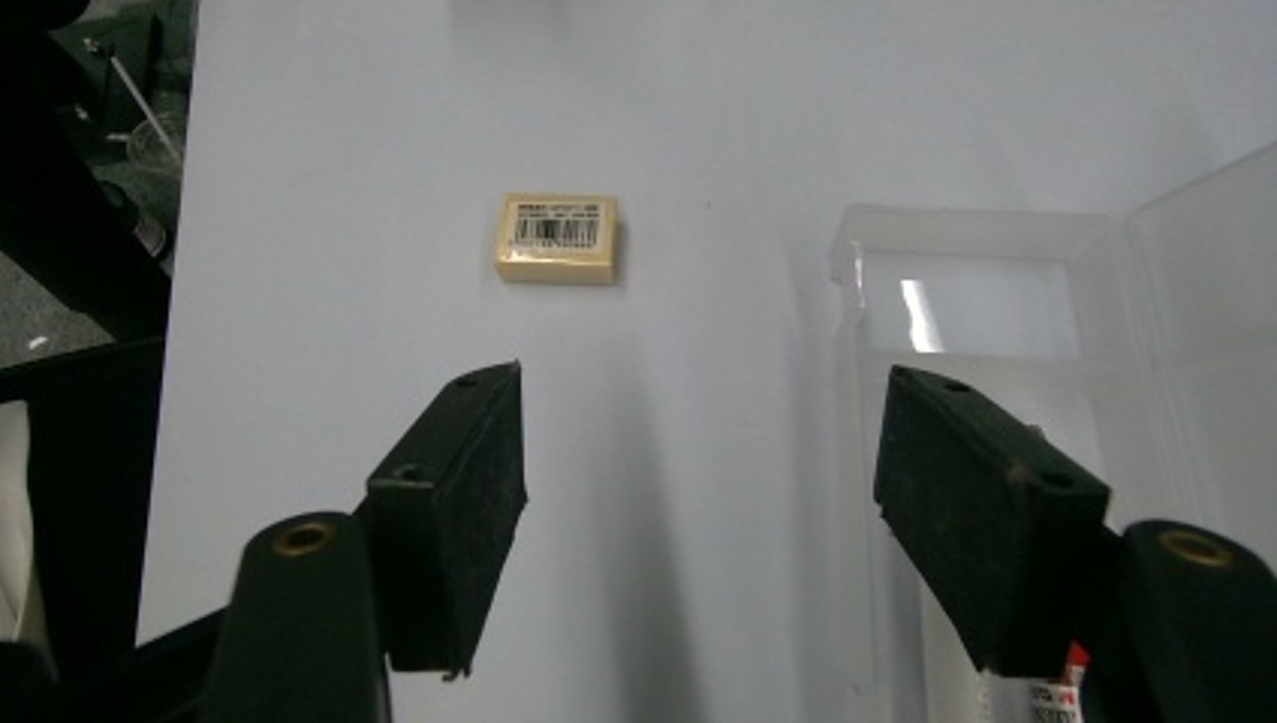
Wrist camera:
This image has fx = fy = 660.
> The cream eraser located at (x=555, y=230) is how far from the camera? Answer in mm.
about 180 millimetres
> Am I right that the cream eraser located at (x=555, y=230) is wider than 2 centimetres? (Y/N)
Y
